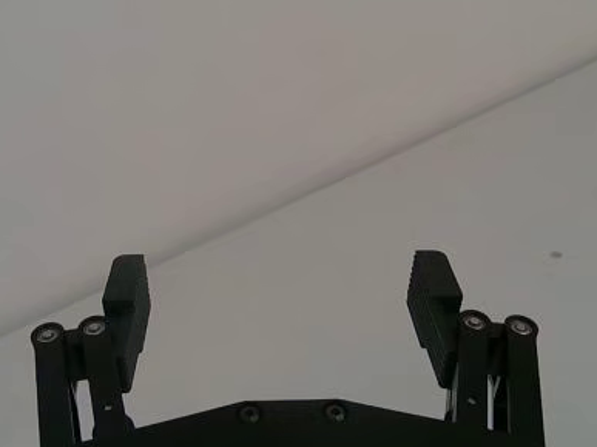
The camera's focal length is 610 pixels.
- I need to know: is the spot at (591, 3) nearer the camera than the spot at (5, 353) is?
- No
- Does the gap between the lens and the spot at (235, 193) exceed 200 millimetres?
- Yes
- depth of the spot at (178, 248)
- 412 millimetres
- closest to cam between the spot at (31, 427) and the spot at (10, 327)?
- The spot at (31, 427)
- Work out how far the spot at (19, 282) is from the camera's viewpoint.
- 364 millimetres
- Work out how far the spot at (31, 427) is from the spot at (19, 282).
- 98 millimetres
